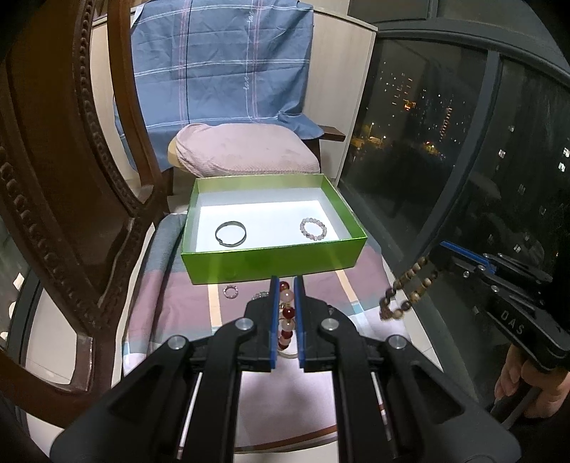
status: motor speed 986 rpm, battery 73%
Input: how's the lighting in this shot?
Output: bright in the middle, dark around the edges
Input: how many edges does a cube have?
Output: 12 edges
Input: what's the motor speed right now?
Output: 986 rpm
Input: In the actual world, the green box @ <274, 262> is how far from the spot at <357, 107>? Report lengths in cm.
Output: 116.7 cm.
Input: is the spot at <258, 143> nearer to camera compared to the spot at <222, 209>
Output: Nope.
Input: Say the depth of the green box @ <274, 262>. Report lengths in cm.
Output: 31.0 cm.
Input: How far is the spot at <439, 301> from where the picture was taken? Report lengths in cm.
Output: 68.7 cm.
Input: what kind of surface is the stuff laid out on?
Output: a table with a pale plaid cloth
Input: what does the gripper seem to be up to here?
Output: it looks like it's moving a beaded bracelet, maybe to sort jewelry.
